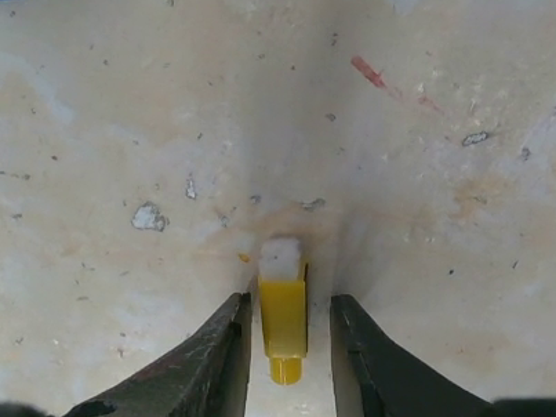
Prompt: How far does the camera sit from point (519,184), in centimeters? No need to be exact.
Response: approximately 13 centimeters

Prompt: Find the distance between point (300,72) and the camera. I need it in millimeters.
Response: approximately 126 millimeters

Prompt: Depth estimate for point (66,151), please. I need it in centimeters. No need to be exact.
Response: approximately 14 centimeters

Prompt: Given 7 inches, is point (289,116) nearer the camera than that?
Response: yes

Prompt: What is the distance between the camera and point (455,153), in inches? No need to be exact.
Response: approximately 5 inches

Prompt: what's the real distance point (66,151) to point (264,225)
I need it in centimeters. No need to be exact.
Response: approximately 5 centimeters

